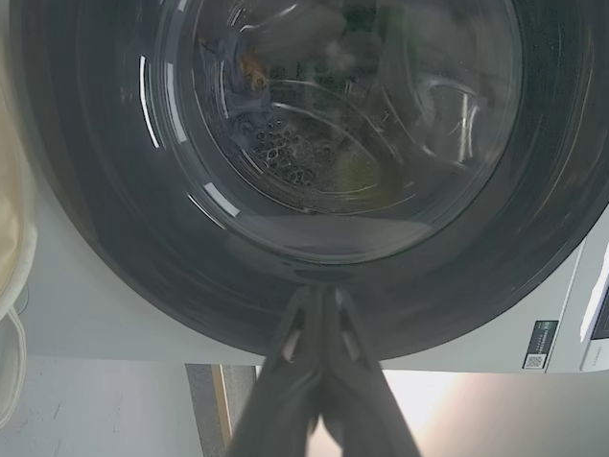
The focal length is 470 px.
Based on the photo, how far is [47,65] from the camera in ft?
1.224

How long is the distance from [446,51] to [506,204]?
0.141 metres

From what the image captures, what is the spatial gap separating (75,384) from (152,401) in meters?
0.386

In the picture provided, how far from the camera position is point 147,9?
39.0 centimetres

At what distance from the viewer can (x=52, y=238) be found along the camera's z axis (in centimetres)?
51.0

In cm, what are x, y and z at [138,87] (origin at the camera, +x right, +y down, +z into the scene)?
(-14.0, -11.8, 41.2)

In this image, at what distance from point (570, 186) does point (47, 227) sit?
50.1cm

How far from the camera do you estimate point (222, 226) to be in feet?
1.486

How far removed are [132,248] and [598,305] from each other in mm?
471

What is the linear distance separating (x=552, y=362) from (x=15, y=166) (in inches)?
22.46

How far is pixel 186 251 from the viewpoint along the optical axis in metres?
0.449

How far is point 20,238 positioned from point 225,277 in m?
0.179

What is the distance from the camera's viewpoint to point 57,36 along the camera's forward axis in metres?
0.370

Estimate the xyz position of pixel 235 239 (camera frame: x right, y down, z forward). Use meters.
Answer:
(-0.066, 0.011, 0.452)

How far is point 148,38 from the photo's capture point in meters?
0.403

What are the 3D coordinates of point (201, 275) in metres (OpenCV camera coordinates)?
(-0.098, 0.044, 0.452)

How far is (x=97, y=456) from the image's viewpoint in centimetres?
98.6

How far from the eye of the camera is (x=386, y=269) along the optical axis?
1.434 feet
